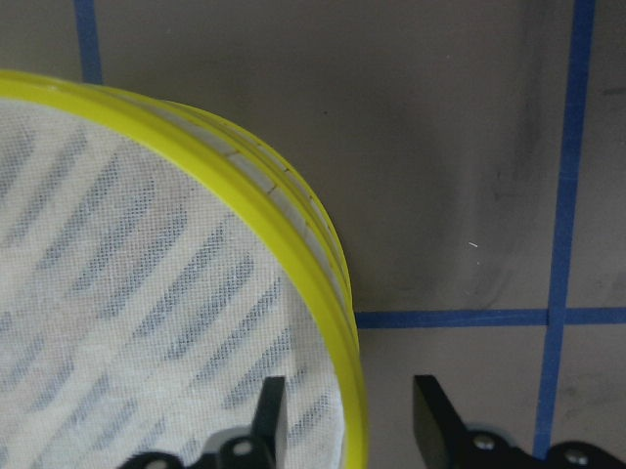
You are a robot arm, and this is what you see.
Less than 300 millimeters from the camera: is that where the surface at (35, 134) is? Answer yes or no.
Yes
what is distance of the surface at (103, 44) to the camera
223 millimeters or so.
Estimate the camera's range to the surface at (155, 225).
153 millimeters.
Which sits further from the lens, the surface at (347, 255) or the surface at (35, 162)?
The surface at (347, 255) is more distant.
